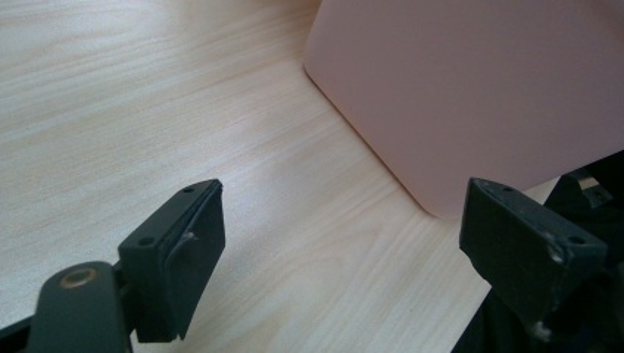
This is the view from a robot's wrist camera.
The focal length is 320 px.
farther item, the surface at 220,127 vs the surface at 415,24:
the surface at 220,127
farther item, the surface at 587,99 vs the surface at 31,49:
the surface at 31,49
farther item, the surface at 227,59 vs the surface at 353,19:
the surface at 227,59
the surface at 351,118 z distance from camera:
21 cm
